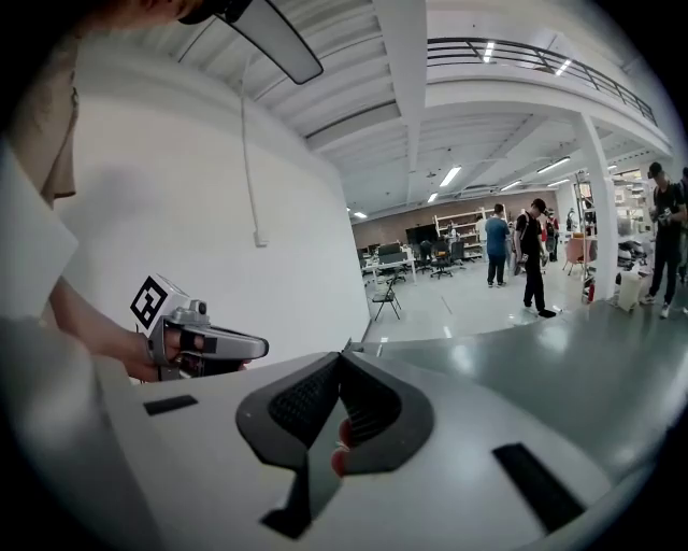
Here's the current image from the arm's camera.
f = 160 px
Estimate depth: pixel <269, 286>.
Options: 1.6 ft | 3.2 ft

3.2 ft

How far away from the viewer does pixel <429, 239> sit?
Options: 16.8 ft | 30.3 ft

16.8 ft

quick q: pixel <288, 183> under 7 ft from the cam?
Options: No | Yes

Yes

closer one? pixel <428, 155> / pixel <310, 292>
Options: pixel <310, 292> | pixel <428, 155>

pixel <310, 292>

